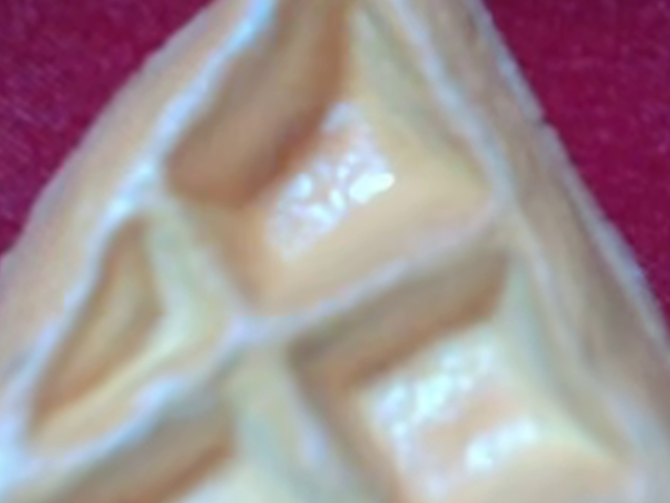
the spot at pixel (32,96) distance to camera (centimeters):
13.9
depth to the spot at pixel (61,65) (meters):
0.139
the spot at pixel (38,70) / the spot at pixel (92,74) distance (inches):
0.2
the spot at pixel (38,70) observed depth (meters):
0.139
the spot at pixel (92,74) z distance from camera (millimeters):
139
